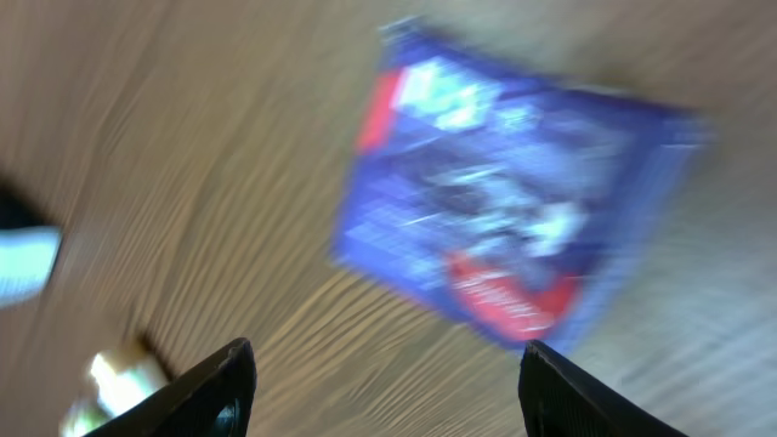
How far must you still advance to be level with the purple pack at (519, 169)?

0.091 meters.

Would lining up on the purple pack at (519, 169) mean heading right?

yes

